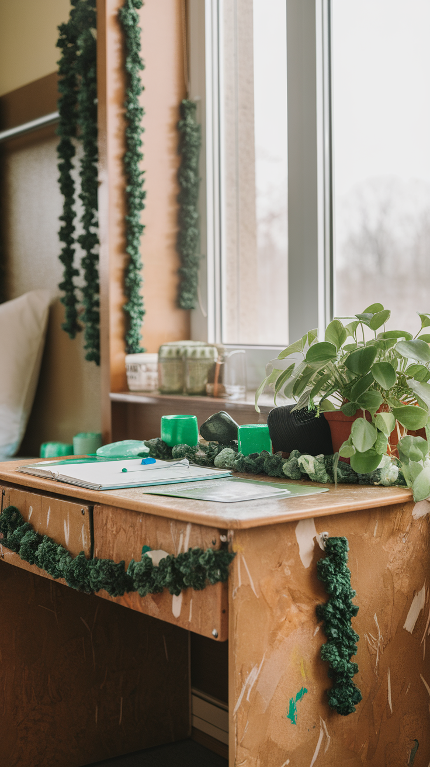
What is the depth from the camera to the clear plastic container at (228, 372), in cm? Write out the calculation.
Edges: (221, 345), (221, 397)
Actual size parallel to the image plane ≈ 12.3 cm
Size in the image = 397 - 345 = 52 px
Focal length ≈ 670 px
Distance from the camera = focal length · actual size / size in the image = 670 · 12.3 / 52 = 158.5 cm
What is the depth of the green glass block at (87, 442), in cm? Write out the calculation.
Edges: (72, 443), (101, 443)
Actual size parallel to the image plane ≈ 7.8 cm
Size in the image = 101 - 72 = 29 px
Distance from the camera = focal length · actual size / size in the image = 670 · 7.8 / 29 = 180.2 cm
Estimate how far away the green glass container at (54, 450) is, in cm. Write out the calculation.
Edges: (40, 449), (73, 449)
Actual size parallel to the image plane ≈ 9.5 cm
Size in the image = 73 - 40 = 33 px
Distance from the camera = focal length · actual size / size in the image = 670 · 9.5 / 33 = 192.9 cm
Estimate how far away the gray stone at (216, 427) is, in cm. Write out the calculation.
Edges: (199, 427), (238, 427)
Actual size parallel to the image plane ≈ 7.3 cm
Size in the image = 238 - 199 = 39 px
Distance from the camera = focal length · actual size / size in the image = 670 · 7.3 / 39 = 125.4 cm
